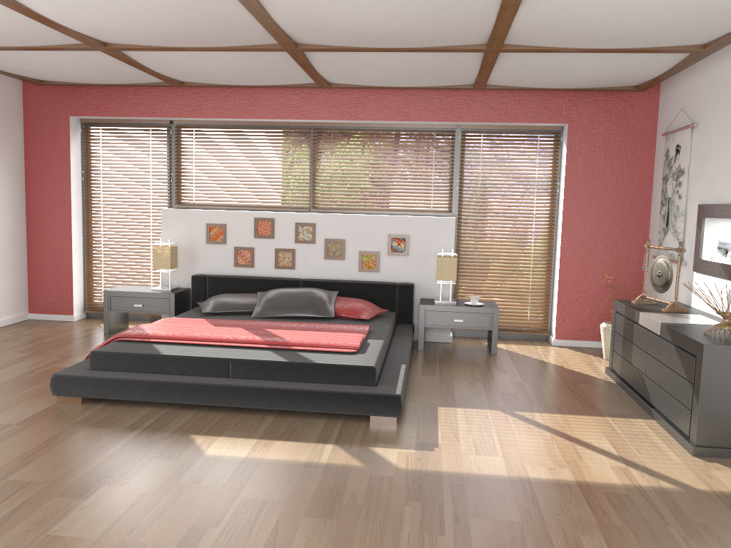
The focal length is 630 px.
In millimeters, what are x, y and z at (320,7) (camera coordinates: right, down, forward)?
(-245, -1442, 3424)

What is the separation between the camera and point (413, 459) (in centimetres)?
323

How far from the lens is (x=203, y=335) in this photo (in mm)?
4394

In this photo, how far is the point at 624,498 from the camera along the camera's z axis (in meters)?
2.87

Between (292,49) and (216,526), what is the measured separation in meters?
3.22

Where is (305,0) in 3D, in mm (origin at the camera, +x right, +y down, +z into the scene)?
(-319, -1447, 3347)

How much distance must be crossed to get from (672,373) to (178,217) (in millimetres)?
4600

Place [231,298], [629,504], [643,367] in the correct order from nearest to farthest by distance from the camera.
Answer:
1. [629,504]
2. [643,367]
3. [231,298]

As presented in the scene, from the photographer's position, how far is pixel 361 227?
609 cm

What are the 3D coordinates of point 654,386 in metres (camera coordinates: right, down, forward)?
(1.85, 0.72, 4.06)

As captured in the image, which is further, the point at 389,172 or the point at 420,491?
the point at 389,172

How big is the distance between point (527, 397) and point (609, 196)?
8.18ft

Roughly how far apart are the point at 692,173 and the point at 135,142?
5.25 m

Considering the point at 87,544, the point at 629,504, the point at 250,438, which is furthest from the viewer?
the point at 250,438

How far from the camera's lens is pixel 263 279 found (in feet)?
19.9

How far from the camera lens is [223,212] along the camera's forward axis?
6219 mm

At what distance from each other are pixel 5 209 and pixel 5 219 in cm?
10

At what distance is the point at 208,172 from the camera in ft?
21.3

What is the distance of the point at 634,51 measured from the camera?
4.23 meters

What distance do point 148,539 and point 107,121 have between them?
519 cm

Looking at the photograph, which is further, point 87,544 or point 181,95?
point 181,95

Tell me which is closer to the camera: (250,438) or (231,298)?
(250,438)

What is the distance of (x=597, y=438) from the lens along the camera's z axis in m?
3.62
